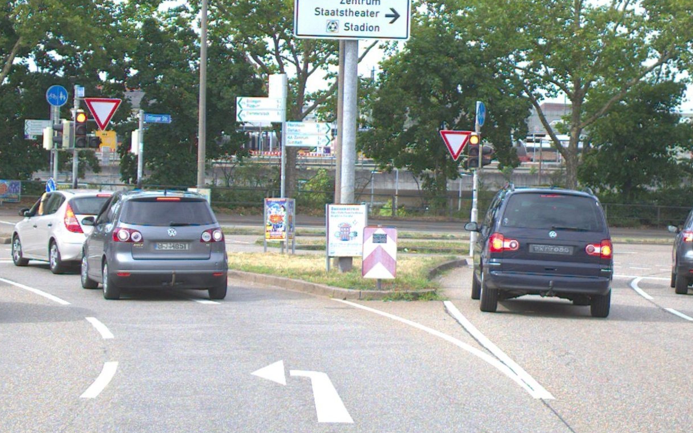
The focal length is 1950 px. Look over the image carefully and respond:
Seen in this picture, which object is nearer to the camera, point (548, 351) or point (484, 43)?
point (548, 351)

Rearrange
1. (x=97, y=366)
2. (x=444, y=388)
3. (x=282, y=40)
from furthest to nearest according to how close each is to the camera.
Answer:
(x=282, y=40)
(x=97, y=366)
(x=444, y=388)

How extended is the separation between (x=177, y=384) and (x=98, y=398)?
4.13ft

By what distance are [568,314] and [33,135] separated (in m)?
43.5

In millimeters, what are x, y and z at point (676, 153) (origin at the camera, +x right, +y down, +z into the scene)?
(13213, -2510, 78386)

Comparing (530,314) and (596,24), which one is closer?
(530,314)

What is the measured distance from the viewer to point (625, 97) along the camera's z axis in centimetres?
7818

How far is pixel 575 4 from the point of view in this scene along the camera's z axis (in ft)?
236

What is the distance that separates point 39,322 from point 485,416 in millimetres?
9732

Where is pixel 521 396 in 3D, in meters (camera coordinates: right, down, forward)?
(1.34, 1.37, 14.95)

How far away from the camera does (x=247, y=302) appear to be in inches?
1028

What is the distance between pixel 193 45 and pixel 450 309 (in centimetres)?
4350

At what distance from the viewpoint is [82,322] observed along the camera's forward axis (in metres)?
22.1

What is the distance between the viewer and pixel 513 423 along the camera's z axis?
1338 centimetres

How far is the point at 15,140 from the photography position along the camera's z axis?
6723 cm

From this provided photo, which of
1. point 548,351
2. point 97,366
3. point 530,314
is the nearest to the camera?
point 97,366

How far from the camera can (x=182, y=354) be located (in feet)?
60.3

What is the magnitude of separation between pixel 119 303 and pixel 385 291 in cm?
460

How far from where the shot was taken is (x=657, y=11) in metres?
74.1

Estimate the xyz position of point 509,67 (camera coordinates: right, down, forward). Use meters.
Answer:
(6.00, -5.46, 72.14)

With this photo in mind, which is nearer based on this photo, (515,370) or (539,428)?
(539,428)

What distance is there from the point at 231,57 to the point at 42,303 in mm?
43632

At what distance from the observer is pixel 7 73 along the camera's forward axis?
67065 mm
